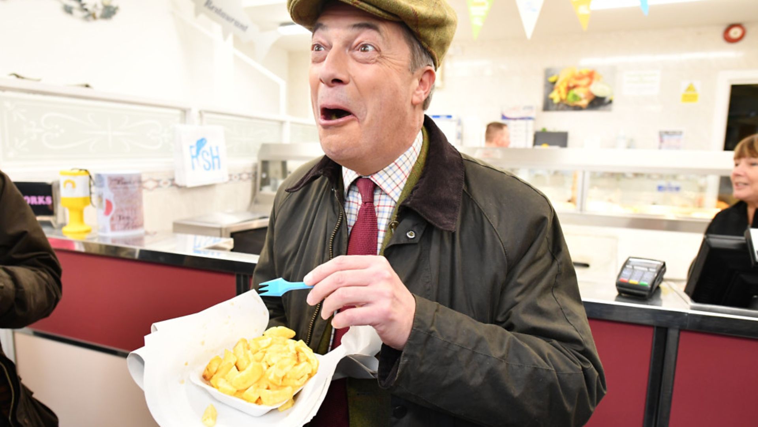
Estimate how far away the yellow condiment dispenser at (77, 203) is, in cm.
210.4
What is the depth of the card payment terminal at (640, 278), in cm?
149.0
